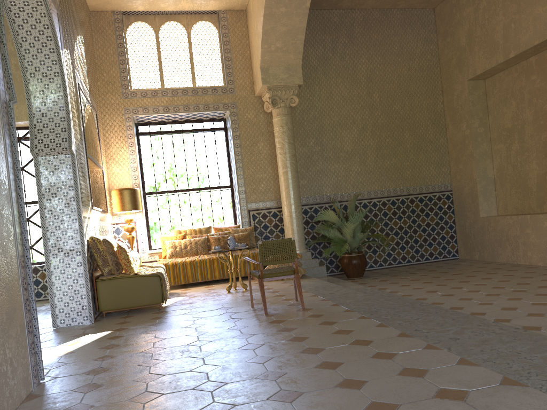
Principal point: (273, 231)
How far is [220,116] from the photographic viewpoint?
581 inches

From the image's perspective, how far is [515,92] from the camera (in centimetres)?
1333

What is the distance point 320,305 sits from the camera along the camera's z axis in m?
8.09

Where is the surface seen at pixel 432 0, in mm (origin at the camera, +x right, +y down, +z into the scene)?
(5054, -7339, 15043)

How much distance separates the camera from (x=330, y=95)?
48.8 feet

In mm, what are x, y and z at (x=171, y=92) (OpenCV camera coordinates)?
(-2977, -4078, 13835)

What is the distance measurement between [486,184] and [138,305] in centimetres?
1100

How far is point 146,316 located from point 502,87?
1188 centimetres

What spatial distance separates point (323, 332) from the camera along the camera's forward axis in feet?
20.2

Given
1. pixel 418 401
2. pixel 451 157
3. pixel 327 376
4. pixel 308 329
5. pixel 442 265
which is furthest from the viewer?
pixel 451 157

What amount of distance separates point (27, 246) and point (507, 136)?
43.3ft

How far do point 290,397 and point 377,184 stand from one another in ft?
39.3

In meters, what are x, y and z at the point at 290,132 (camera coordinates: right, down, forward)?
(0.50, -2.86, 13.67)

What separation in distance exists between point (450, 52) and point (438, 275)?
7390 mm

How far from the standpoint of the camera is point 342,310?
7.42 metres

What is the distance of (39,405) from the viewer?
4.47 meters

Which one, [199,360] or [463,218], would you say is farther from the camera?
[463,218]

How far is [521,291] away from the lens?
9.34m

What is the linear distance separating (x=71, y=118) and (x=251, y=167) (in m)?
6.32

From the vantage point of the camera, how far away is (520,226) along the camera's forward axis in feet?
42.2

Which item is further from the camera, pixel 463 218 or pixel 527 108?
pixel 463 218

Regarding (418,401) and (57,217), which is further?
(57,217)

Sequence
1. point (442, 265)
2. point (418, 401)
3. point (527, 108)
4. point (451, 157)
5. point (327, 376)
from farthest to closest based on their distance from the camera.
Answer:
point (451, 157), point (442, 265), point (527, 108), point (327, 376), point (418, 401)
